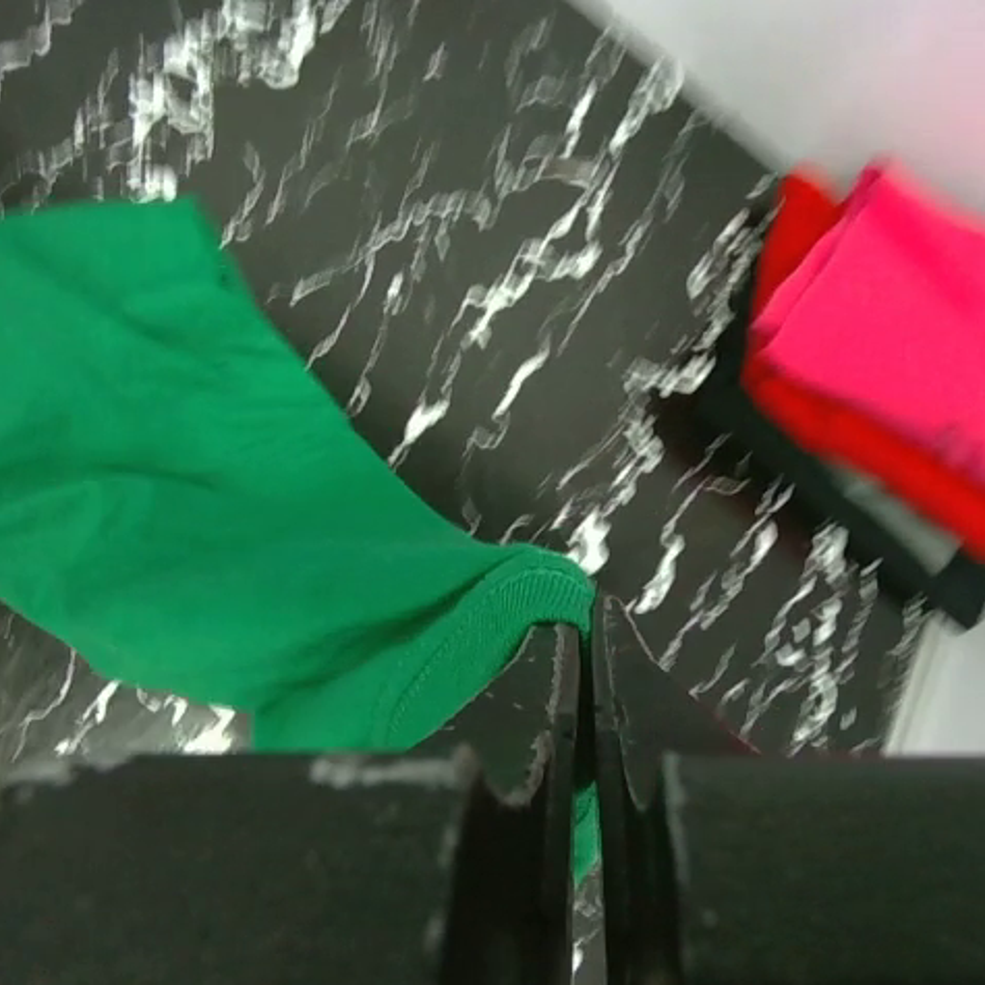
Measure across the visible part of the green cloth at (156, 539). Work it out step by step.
True size ≈ 17.4 cm
Endpoints: (64, 638), (310, 377)
Size in the image = sqrt((310 - 64)^2 + (638 - 377)^2) = 359 px
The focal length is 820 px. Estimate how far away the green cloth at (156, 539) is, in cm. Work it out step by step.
Depth = focal length * true size / size in the image = 820 * 17.4 / 359 = 39.7 cm
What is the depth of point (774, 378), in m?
0.50
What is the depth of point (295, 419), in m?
0.43
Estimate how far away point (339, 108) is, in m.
0.49
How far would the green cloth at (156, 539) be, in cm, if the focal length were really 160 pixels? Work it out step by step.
Depth = focal length * true size / size in the image = 160 * 17.4 / 359 = 7.8 cm
